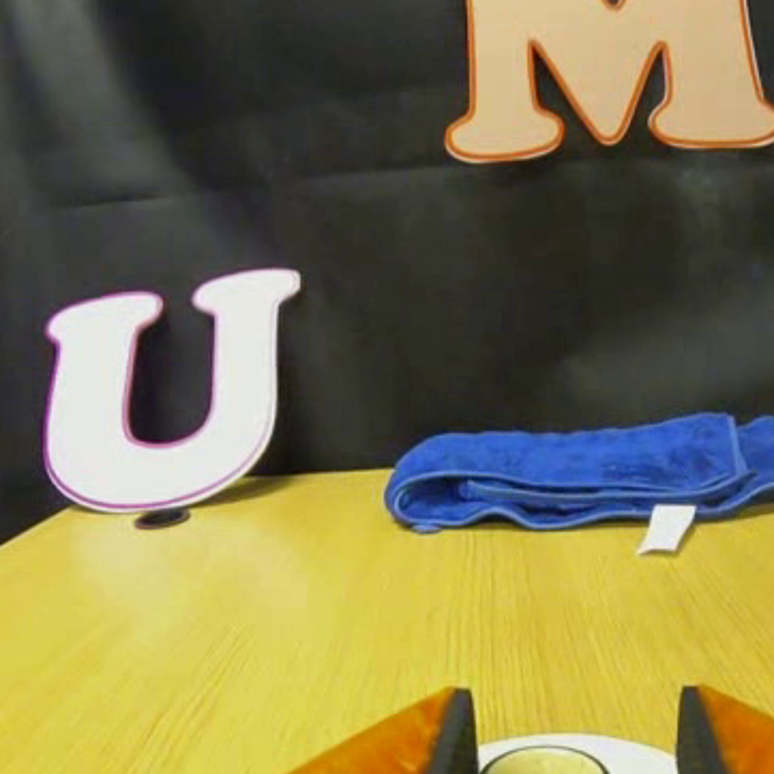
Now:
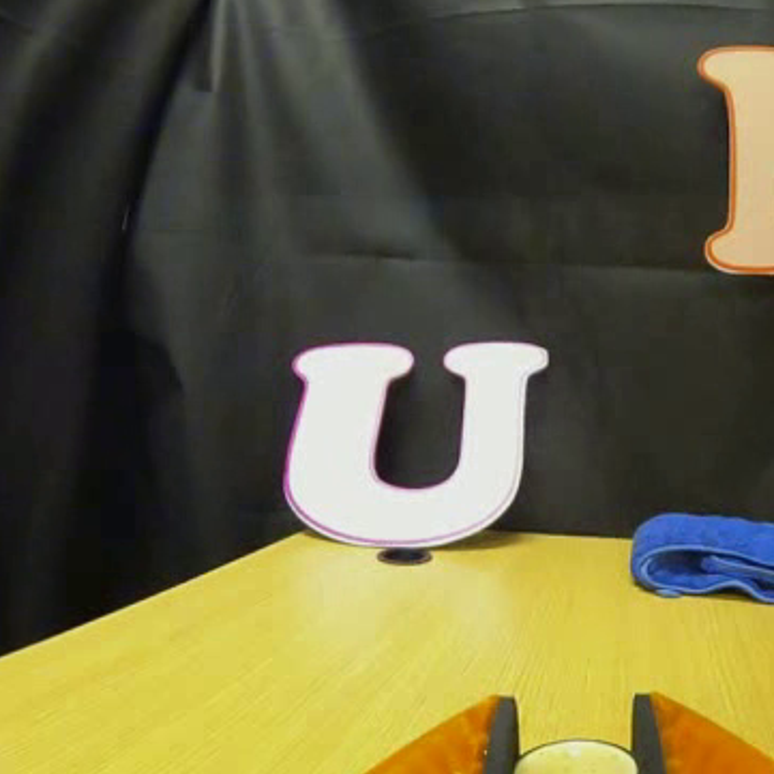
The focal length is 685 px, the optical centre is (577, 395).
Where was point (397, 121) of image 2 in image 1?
[130, 57]
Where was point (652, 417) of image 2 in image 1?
[413, 333]
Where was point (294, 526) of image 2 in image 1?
[58, 500]
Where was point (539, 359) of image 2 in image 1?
[290, 283]
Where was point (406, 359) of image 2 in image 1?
[155, 304]
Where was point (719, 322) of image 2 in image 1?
[476, 218]
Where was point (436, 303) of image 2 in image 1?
[181, 240]
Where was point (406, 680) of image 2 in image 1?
[110, 664]
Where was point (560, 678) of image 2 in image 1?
[270, 647]
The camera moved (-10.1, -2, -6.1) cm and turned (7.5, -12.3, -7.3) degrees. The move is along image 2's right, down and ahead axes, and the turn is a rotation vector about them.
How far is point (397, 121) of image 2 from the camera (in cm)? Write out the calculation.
Same point in image 1: (130, 57)
Lens distortion: too large to triangulate
Depth by eye: about 83.7 cm
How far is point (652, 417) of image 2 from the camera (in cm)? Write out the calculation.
Same point in image 1: (413, 333)
Lens distortion: too large to triangulate
Depth by eye: about 79.3 cm
